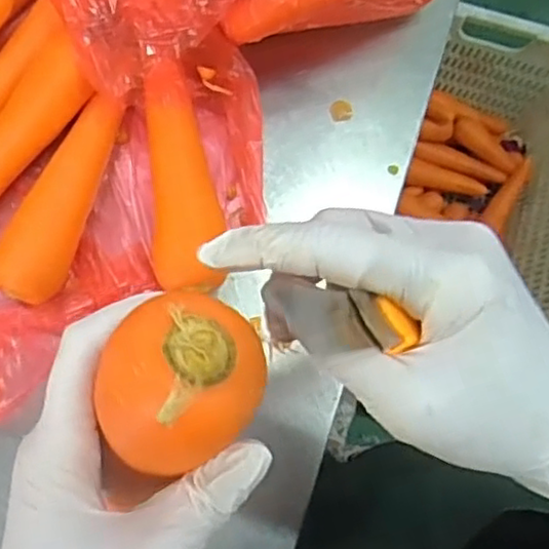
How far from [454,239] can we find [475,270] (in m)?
0.012

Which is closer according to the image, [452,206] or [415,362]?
[415,362]

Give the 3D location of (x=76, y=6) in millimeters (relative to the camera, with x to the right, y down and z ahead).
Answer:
(-126, -170, 412)

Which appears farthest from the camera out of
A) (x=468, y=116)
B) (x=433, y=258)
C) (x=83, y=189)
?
(x=468, y=116)

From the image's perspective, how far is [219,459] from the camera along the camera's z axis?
22.9 cm

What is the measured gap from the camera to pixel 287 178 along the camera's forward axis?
0.474 metres

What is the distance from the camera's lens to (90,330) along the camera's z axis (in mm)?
227

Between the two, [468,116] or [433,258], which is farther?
[468,116]

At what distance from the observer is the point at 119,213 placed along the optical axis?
45.4 centimetres

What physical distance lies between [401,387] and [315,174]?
28.5cm

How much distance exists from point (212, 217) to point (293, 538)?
20.5 centimetres

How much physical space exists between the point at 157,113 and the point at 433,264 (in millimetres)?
286

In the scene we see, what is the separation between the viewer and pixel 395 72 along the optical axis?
0.492 metres

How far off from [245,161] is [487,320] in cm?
27.7

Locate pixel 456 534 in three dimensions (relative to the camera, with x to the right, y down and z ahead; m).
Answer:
(0.105, 0.151, 0.422)

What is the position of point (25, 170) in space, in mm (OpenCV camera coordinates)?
(-169, -70, 445)

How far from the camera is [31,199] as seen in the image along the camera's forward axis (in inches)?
16.69

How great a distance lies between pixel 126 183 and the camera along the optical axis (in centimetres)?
46.2

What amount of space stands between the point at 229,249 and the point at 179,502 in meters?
0.083

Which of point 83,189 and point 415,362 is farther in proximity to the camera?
point 83,189

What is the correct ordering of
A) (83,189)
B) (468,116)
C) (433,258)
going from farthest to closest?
(468,116)
(83,189)
(433,258)

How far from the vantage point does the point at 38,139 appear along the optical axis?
44.1 cm

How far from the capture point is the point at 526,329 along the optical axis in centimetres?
21.3
